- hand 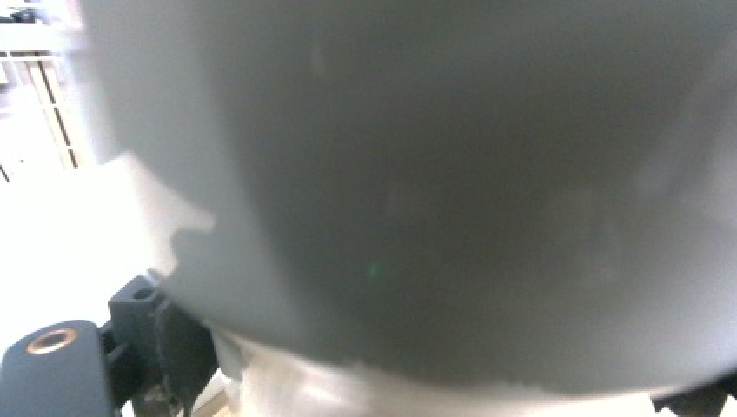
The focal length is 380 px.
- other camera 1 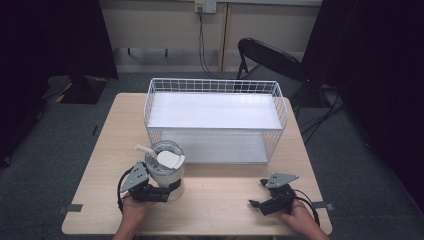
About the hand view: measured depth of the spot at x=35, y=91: 1.195 m
